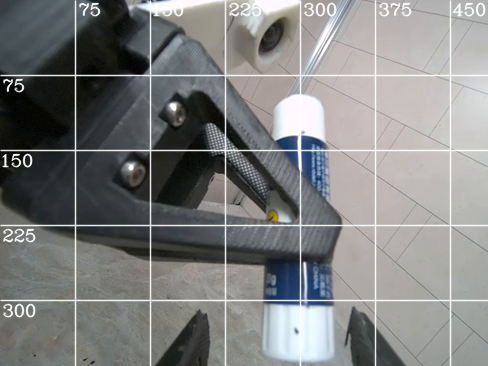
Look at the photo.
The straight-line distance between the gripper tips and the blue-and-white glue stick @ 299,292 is 0.023 meters.
